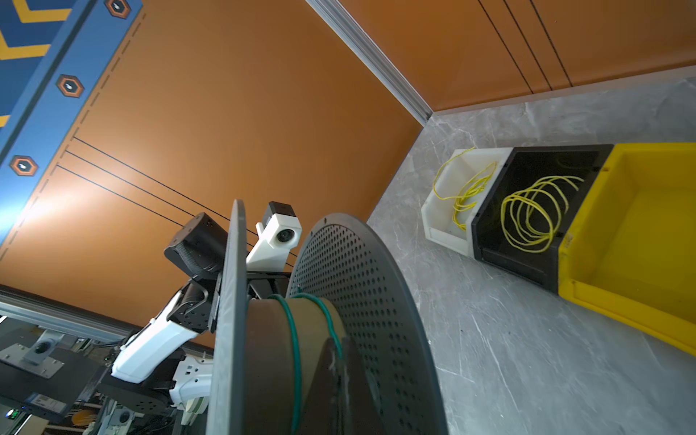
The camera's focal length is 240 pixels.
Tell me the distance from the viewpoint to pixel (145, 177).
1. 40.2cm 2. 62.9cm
2.
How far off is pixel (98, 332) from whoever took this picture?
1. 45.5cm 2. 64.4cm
2.
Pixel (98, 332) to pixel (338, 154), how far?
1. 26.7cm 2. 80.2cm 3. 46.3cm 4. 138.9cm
2.
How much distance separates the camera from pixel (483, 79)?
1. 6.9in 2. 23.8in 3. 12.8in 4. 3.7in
2.
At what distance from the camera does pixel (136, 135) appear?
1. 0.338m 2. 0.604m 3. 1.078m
2.
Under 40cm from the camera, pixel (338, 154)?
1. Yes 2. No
2.
